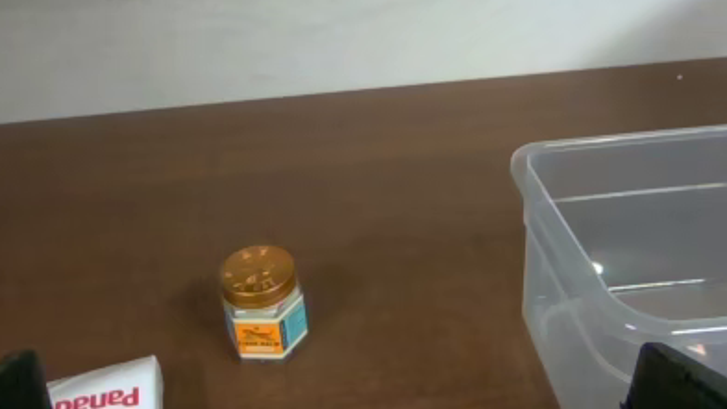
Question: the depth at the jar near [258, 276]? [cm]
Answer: ~29.7cm.

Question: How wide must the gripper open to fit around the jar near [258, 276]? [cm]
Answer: ~3.9cm.

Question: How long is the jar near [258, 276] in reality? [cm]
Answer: ~5.9cm.

